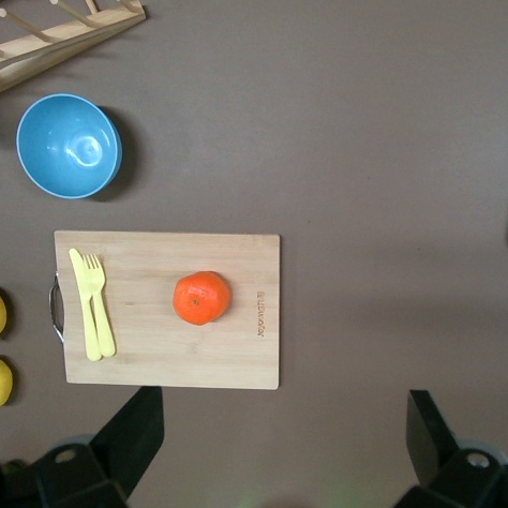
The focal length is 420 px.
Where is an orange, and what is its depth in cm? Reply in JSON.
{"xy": [203, 293], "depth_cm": 55.8}
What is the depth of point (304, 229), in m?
0.614
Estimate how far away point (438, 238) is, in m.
0.615
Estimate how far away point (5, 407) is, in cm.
65.8
